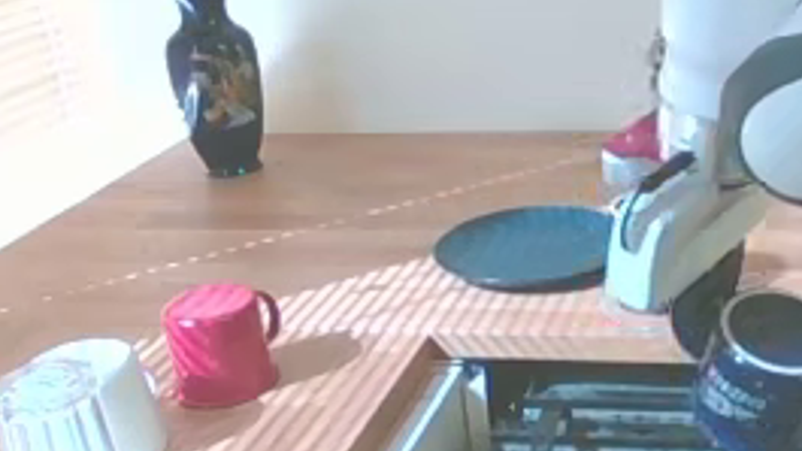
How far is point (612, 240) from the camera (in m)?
0.769
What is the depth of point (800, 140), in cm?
61.4
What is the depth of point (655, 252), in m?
0.755
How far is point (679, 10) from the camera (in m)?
0.711
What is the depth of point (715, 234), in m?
0.811
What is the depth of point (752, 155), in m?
0.637
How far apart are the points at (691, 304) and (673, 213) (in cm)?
13.0
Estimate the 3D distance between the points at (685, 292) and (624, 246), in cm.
12.0
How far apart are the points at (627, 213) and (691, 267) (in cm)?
8.5
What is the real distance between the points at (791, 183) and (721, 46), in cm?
11.8
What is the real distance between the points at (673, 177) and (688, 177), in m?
0.018
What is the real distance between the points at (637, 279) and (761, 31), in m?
0.175
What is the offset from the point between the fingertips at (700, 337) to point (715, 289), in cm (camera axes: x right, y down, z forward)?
0.8, -3.7, -3.3
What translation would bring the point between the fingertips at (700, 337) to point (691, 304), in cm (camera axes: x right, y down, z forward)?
-1.1, -2.6, -4.4
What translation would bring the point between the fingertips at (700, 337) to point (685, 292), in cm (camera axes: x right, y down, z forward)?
-1.6, -3.5, -4.9
